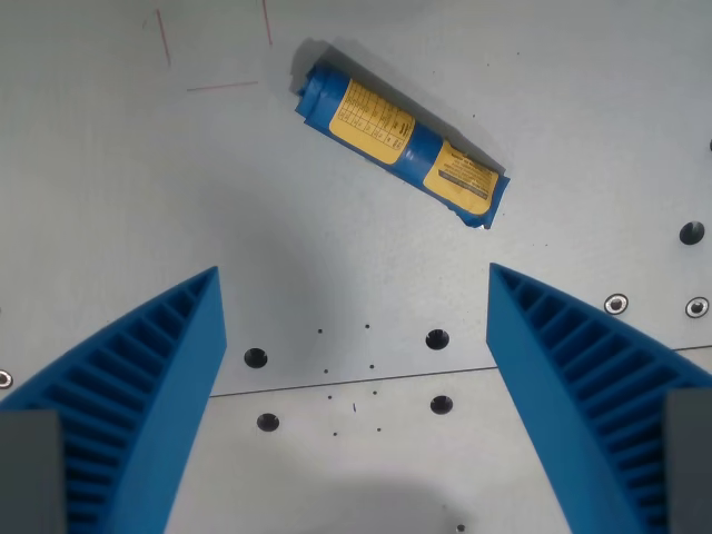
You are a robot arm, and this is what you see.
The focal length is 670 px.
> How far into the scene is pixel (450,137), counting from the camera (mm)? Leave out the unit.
447
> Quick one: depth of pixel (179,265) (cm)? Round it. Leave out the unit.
48
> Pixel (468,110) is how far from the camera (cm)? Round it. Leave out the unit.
44
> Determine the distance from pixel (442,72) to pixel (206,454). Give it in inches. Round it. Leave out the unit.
14
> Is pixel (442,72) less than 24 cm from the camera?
No.
